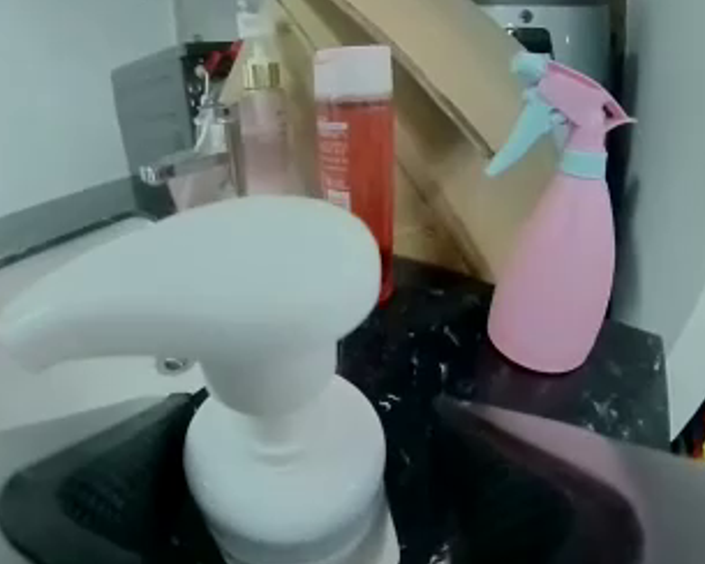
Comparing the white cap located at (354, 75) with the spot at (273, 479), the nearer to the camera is the spot at (273, 479).
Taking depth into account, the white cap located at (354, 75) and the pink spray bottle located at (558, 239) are 17 cm apart.
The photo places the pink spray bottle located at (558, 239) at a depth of 21 cm.
